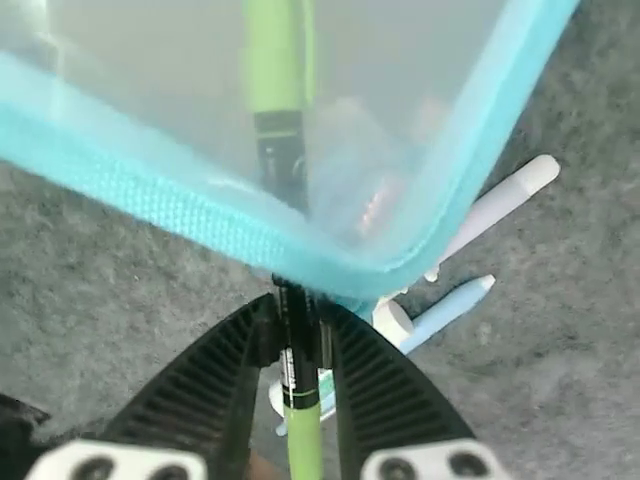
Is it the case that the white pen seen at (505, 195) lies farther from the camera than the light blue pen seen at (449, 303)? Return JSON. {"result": false}
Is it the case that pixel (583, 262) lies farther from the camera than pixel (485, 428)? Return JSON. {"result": false}
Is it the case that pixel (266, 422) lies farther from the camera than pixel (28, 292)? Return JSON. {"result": true}
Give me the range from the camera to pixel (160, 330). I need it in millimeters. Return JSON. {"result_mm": 228}
